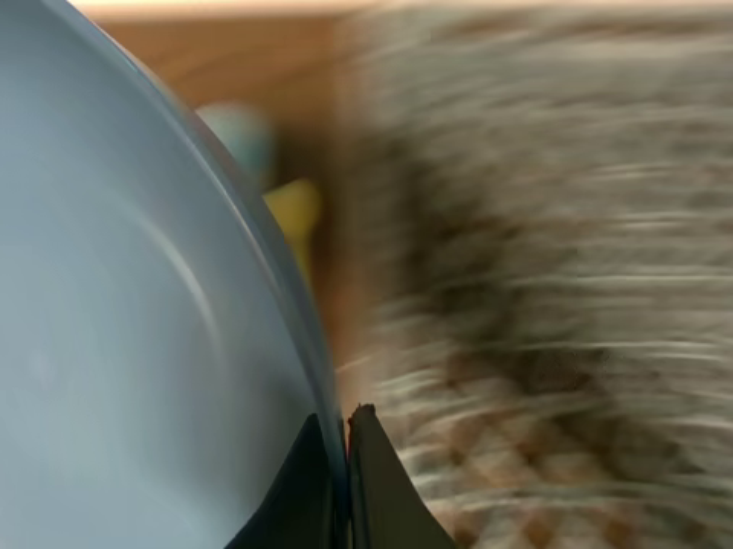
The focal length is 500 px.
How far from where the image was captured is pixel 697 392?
0.387 m

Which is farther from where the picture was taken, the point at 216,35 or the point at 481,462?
the point at 216,35

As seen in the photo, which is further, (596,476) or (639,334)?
(639,334)

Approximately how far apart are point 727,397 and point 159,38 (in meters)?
0.601

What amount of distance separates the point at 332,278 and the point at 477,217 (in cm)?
13.5

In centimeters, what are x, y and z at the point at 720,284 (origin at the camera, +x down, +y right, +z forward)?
(0.8, 28.0, 41.4)

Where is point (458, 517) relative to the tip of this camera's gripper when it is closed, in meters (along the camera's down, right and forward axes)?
(0.137, 0.072, 0.258)

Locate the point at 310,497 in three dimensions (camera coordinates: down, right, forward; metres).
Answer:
(0.030, -0.007, 0.065)

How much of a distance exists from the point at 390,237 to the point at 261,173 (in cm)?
13.2

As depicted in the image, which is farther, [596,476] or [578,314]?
[578,314]

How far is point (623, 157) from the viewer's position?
448 mm

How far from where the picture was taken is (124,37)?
0.498 metres

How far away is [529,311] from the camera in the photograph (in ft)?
1.331

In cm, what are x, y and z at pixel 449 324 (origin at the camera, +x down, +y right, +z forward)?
(3.9, 6.5, 40.2)

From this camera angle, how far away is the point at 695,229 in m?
0.426

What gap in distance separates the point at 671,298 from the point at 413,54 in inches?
12.03

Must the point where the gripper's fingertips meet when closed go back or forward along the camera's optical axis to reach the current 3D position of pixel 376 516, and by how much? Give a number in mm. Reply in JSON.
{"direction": "back", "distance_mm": 33}

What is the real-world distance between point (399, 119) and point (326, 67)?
10.1 centimetres

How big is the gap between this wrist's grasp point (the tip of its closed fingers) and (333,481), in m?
0.025

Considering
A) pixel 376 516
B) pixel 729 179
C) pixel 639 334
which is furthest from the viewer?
pixel 729 179

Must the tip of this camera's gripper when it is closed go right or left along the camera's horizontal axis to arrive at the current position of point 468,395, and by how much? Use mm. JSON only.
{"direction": "right", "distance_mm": 84}

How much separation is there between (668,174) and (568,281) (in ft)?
0.440

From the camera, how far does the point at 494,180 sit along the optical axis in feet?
1.454

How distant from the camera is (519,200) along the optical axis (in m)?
0.438

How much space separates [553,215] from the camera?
1.420ft

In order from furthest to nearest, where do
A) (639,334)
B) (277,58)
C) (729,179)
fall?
(277,58) > (729,179) > (639,334)

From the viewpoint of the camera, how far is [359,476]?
0.071 meters
